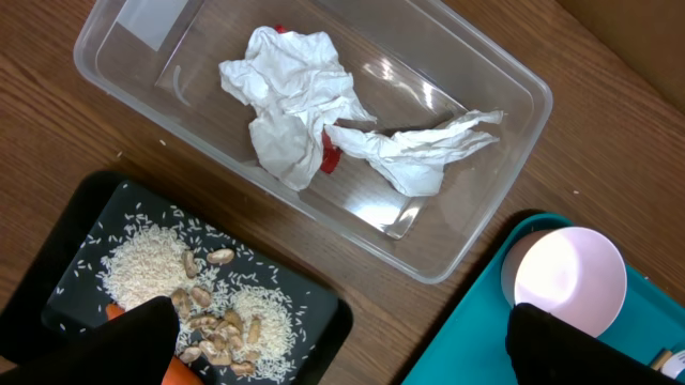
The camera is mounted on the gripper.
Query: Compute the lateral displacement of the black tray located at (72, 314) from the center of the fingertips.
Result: left: 26.2 centimetres
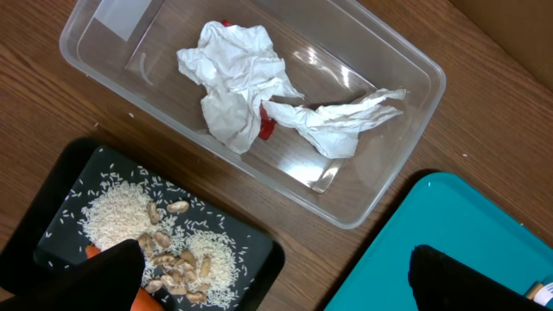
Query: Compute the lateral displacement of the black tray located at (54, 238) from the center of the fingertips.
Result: left: 26.5 centimetres
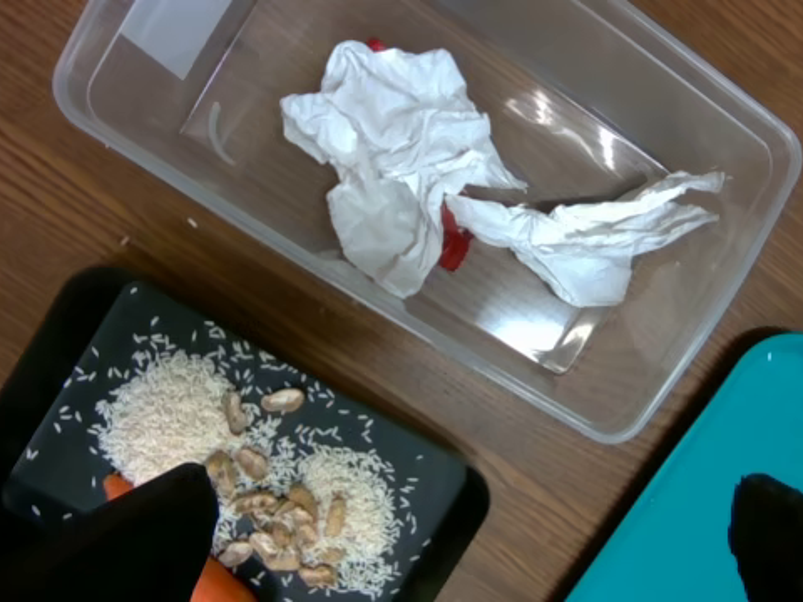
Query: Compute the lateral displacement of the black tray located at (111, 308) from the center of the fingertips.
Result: left: 22.2 centimetres
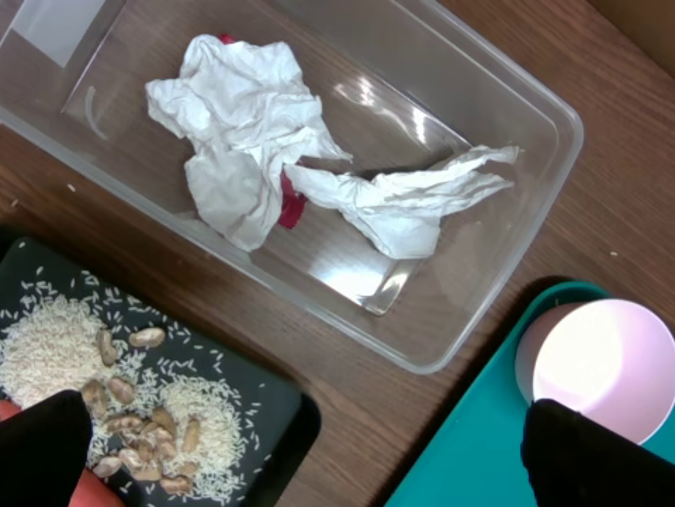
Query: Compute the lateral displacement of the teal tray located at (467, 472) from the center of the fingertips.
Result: right: 13.4 centimetres
